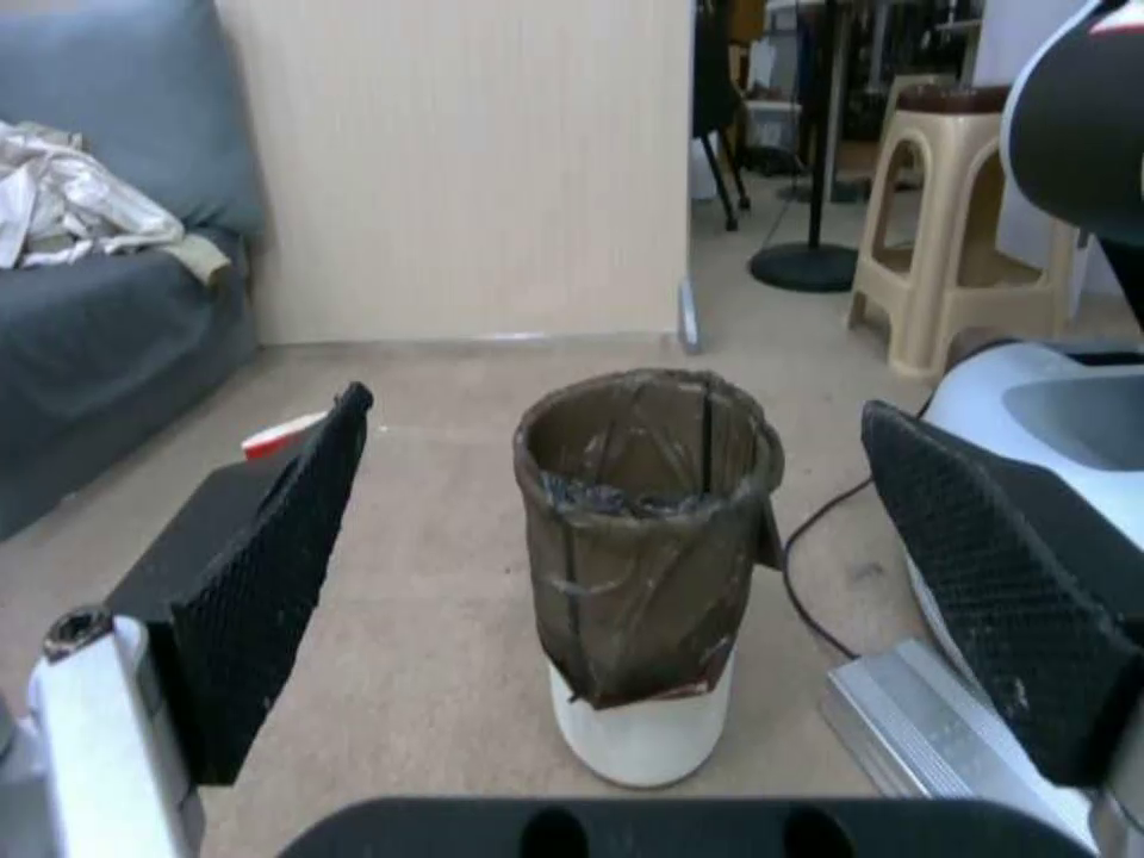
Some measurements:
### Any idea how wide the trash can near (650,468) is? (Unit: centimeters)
24.7 centimeters

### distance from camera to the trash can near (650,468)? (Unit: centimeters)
69.1 centimeters

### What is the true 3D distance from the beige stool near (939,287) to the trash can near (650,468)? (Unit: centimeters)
92.1 centimeters

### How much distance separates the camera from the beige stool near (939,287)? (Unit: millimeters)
1239 millimeters

